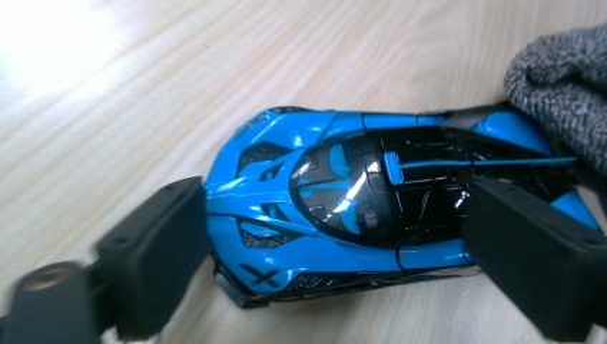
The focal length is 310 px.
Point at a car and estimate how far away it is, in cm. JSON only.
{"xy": [338, 197], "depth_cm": 10.2}
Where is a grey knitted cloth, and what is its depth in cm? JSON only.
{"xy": [554, 82], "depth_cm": 13.1}
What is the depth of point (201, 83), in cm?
14.6
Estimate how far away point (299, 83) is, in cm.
15.6
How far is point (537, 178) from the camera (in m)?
0.110
